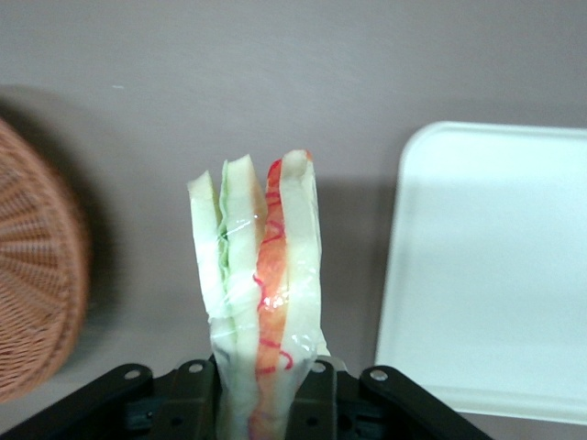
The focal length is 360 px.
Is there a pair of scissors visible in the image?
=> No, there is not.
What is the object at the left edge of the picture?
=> A brown woven basket
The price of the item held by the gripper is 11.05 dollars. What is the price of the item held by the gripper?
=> 11.05 dollars
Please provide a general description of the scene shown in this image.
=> A black gripper at the bottom of the image holds what looks like a wrapped sandwich with white bread and green, orange and red parts. A brown woven basket is partly visible on the left, and a white tray with rounded corners is partly visible on the right. The items are seen against a plain grey surface.
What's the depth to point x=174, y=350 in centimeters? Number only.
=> 35.8
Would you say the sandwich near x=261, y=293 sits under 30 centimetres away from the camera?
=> Yes
